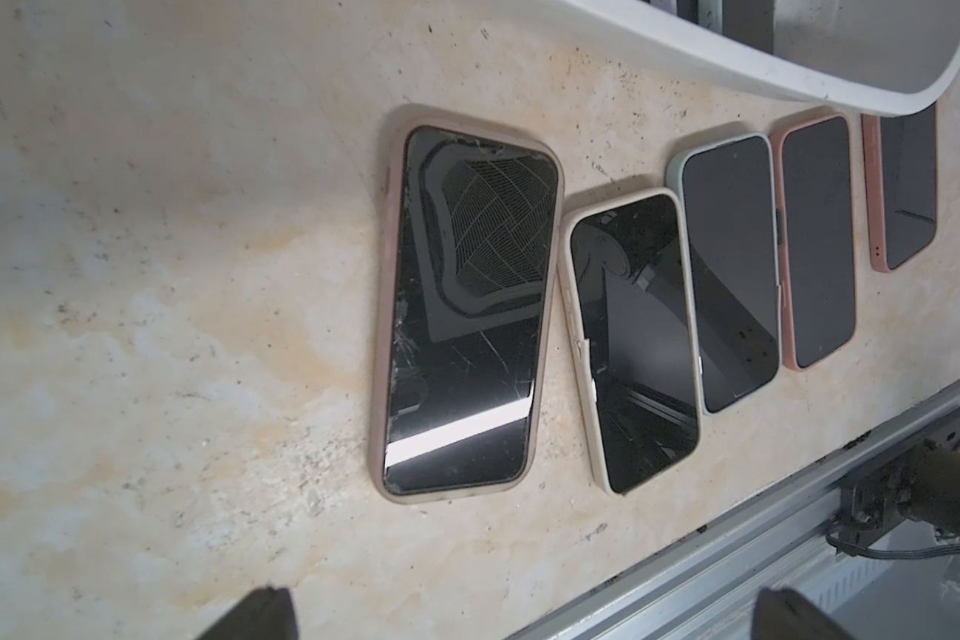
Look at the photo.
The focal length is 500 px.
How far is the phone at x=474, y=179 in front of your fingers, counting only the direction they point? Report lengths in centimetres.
approximately 15.0 cm
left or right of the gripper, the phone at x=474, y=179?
left
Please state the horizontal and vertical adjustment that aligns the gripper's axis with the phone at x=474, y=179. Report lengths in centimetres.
left 1.3 cm and up 4.2 cm
